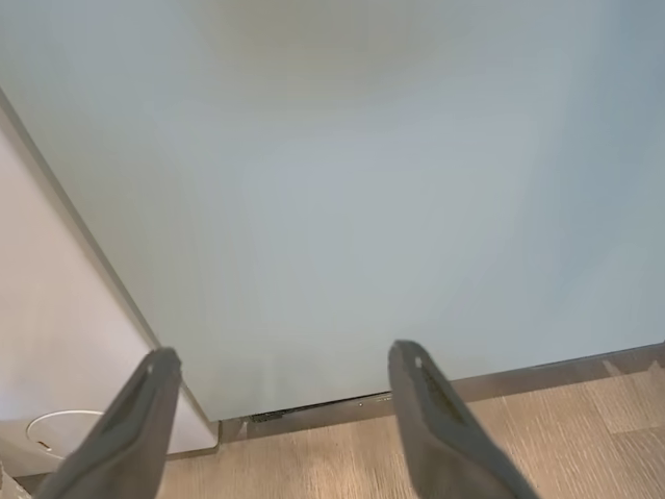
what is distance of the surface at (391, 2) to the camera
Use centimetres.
23.7
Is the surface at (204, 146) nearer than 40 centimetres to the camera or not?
Yep.
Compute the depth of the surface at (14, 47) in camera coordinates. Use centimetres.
21.8
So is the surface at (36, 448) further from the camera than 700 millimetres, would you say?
Nope.
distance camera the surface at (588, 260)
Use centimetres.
37.9
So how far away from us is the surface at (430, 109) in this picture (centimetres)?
27.7
